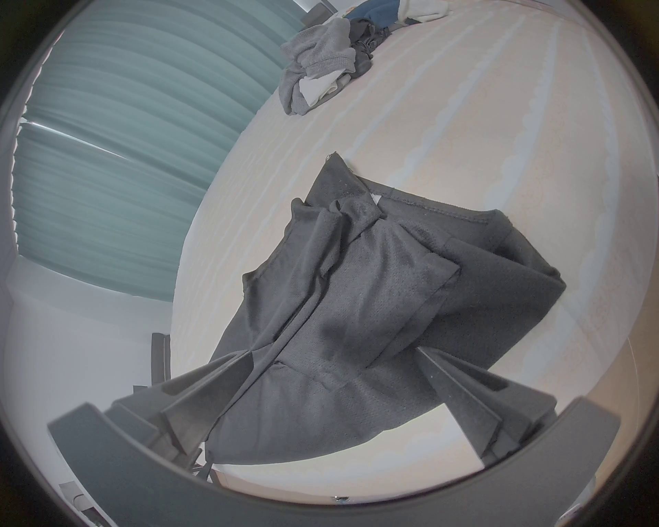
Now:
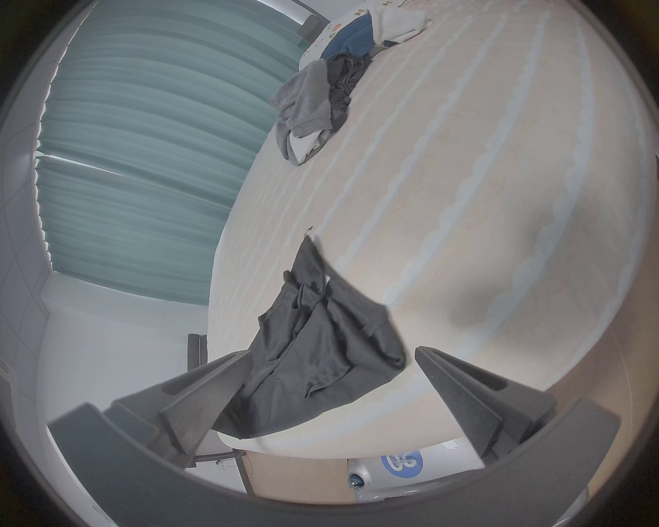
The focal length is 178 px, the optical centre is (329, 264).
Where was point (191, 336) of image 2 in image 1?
[154, 335]
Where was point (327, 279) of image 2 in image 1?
[377, 198]
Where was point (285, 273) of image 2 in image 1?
[295, 204]
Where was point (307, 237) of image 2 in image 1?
[334, 155]
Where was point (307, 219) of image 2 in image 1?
[325, 150]
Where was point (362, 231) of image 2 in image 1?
[424, 138]
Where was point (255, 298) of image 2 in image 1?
[234, 268]
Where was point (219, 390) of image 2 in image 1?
on the gripper
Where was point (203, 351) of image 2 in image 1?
[167, 350]
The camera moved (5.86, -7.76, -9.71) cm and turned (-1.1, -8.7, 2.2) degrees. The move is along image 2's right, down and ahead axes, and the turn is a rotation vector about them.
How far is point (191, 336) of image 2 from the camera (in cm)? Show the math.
Same point in image 1: (154, 335)
Lens distortion: too large to triangulate
Depth by eye ≈ 190.9 cm
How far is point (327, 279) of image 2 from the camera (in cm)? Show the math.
Same point in image 1: (377, 198)
Lens distortion: small
Without the rotation = (377, 198) rotated by (1.1, 8.7, -2.2) degrees = (405, 188)
Parallax in y = 188 − 279 = -91 px
Pixels from centre = 188 − 264 = -76 px
Depth = (focal length × move down − pixels from centre × move ahead) / parallax = (178 × (-7.76) − (-76) × (-9.71)) / (-91) = (-1381.28 − 737.96) / (-91) = -2119.24 / (-91) = 23.3 cm
